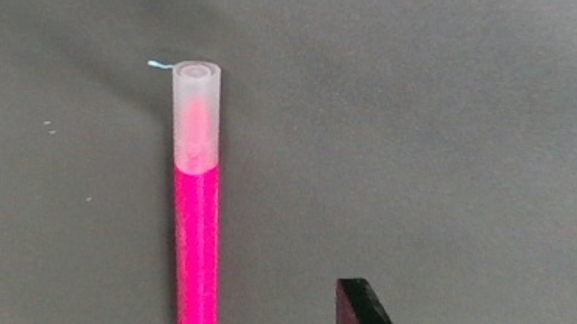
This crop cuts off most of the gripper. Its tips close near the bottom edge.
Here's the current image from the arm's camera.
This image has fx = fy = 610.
> wrist camera vertical offset from the gripper's centerline to the pink marker @ 195,78
Answer in centimeters. Answer in a sentence.
In the gripper's frame, the pink marker @ 195,78 sits relative to its pointing line, up or down, at 6.4 centimetres up.
> Let me know the depth of the pink marker @ 195,78. Answer in centimeters. Answer in a sentence.
The distance between the lens and the pink marker @ 195,78 is 19.4 centimetres.
> Sideways move to line up with the pink marker @ 195,78, please. Answer in centimeters. Answer in a sentence.
The lateral offset of the pink marker @ 195,78 from the gripper fingertips is 0.8 centimetres right.
